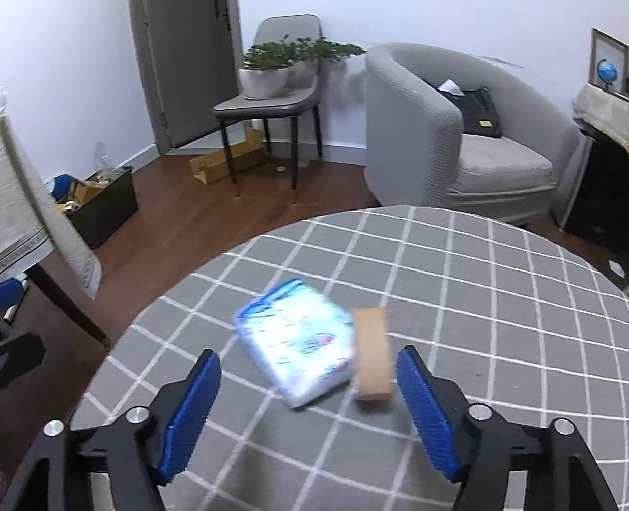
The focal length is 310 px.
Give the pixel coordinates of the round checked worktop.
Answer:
[487, 333]

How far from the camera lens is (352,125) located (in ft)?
4.964

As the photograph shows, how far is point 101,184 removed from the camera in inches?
48.58

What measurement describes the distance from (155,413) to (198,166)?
5.822 feet

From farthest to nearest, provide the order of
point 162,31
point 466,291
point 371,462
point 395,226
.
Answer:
point 162,31 > point 395,226 > point 466,291 > point 371,462

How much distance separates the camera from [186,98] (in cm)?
206.4

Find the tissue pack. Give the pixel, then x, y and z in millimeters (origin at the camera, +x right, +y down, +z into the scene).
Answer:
[295, 340], at (-10, 46, 166)

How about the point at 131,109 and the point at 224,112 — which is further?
the point at 131,109

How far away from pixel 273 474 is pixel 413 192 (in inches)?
32.58

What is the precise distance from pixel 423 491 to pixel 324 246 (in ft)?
0.647

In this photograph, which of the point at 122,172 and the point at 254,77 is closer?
the point at 254,77

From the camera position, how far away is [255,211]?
131.6cm

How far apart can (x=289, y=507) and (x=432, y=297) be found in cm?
16.6

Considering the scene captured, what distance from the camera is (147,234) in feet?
4.092

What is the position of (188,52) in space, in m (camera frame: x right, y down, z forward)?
(-0.950, -1.570, 1.878)

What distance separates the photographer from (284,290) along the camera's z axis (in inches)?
7.85

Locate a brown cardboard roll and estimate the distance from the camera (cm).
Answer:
[372, 356], 14.2 cm

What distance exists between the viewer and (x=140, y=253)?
1.141m

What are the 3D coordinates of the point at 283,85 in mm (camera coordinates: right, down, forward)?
(-132, -744, 1214)

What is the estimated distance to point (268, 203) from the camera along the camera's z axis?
1351 mm
